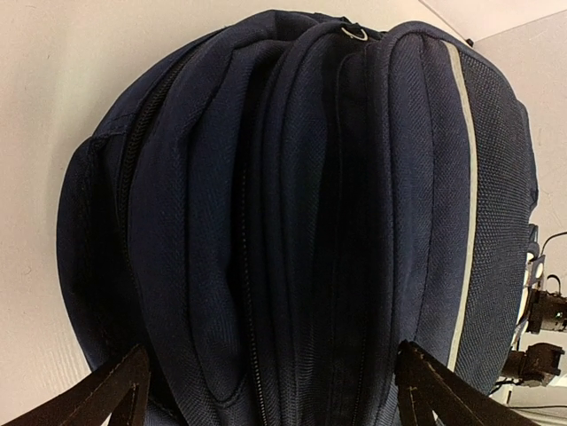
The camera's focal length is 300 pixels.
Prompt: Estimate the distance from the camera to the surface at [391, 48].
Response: 0.088 m

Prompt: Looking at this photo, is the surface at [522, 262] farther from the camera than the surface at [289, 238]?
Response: Yes

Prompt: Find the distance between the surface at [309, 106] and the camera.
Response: 0.087 m

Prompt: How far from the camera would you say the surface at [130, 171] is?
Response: 0.088 m

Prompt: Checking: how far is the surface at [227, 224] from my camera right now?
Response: 0.080 m

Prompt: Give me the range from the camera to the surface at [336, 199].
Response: 0.092 m

